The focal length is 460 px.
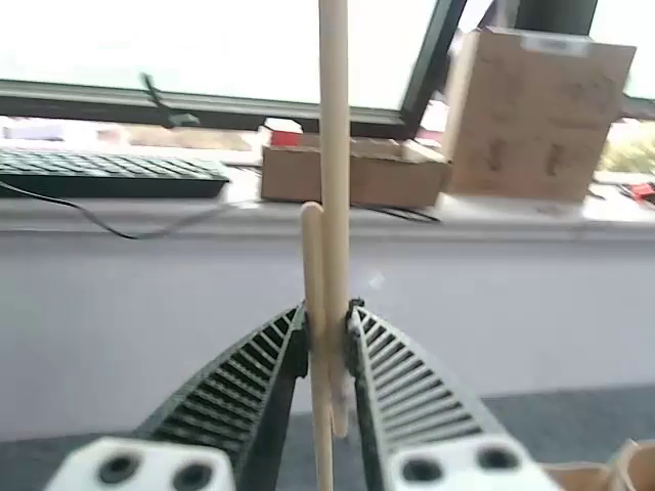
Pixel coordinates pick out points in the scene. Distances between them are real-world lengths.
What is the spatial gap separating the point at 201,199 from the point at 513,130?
0.34 m

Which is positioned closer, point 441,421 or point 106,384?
point 441,421

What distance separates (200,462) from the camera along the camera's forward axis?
74 mm

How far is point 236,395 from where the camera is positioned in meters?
0.10

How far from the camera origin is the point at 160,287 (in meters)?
0.43

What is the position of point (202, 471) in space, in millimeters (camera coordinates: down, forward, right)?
(37, 74, -19)

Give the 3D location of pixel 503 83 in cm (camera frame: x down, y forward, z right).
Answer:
(-16.2, 48.5, 19.1)

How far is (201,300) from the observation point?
443mm

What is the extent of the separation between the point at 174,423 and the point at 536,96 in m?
0.52

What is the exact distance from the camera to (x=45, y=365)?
0.44 meters

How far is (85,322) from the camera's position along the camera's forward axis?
431 mm

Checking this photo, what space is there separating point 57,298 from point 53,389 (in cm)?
10.0

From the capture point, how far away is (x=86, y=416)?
46.5 cm

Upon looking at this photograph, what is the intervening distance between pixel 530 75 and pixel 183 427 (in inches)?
20.02

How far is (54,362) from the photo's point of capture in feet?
1.44

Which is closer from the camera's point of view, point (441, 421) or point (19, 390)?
point (441, 421)

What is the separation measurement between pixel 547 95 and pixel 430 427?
50.0cm

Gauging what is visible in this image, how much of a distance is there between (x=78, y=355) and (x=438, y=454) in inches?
17.68

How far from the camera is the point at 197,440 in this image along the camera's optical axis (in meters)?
0.09

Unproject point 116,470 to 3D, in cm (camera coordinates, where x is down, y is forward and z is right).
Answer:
(3.6, 7.4, -3.2)
